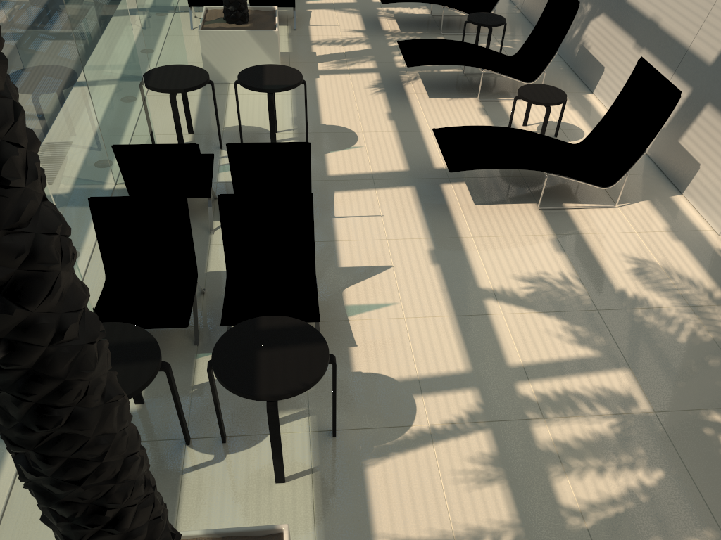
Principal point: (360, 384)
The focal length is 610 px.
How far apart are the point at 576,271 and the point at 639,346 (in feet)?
3.34

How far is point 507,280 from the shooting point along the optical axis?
5409 mm

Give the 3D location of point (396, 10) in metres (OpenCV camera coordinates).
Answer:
(0.62, -6.48, 10.62)

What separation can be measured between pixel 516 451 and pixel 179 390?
2.39 meters

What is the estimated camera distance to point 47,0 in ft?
15.6

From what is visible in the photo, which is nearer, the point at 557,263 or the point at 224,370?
the point at 224,370

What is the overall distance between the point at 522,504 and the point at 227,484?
1.85 metres

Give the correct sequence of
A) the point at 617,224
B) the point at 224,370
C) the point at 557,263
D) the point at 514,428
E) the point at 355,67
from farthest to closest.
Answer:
the point at 355,67
the point at 617,224
the point at 557,263
the point at 514,428
the point at 224,370

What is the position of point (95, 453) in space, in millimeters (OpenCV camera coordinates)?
(-536, 140, 1242)

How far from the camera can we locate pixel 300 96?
26.2ft

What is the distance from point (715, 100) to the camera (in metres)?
6.22

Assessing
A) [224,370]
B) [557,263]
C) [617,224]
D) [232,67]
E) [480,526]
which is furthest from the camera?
[232,67]

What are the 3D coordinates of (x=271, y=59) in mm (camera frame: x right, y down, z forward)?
(-1165, -4254, 8033)

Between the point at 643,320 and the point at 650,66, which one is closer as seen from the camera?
the point at 643,320

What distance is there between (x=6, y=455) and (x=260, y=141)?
187 inches

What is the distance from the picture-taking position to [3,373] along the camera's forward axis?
3.40ft

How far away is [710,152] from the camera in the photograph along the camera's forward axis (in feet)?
20.4

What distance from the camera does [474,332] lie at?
492 cm

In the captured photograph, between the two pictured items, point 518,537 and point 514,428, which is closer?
point 518,537

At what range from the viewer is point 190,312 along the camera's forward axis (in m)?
4.48

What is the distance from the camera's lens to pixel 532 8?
10.4 metres

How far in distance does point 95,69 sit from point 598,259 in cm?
487

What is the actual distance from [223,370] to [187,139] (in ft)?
15.3
